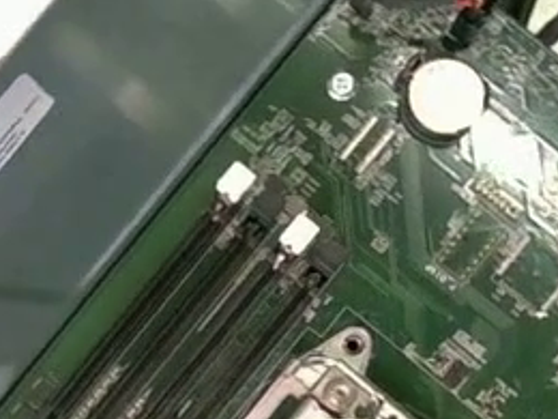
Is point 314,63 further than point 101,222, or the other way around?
point 314,63

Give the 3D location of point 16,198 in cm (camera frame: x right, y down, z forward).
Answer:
(-4.3, -0.2, 14.1)

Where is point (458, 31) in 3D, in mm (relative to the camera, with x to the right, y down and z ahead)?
(47, -46, 232)

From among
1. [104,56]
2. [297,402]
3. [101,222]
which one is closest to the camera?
[104,56]

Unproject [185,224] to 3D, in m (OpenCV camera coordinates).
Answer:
(-0.025, 0.004, 0.229)

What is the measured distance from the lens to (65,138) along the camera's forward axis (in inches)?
5.62

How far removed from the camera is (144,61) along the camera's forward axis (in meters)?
0.15

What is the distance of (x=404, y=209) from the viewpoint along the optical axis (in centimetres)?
23.0

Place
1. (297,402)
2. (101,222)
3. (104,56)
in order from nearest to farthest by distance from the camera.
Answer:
(104,56), (101,222), (297,402)

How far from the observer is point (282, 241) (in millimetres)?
212

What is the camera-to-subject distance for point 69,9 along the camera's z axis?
113 mm

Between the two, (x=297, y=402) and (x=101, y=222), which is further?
(x=297, y=402)

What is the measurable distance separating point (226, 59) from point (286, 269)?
0.06 meters

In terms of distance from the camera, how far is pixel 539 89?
235 millimetres

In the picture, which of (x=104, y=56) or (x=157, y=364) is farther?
(x=157, y=364)

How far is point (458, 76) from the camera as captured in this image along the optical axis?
9.05 inches

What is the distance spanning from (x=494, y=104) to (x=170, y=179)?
89 mm

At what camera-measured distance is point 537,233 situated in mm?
230

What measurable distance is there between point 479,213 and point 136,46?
0.396 feet

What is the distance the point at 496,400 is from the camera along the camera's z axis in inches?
8.79

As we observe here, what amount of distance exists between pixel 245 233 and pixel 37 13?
0.459ft

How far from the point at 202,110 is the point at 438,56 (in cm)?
6.7
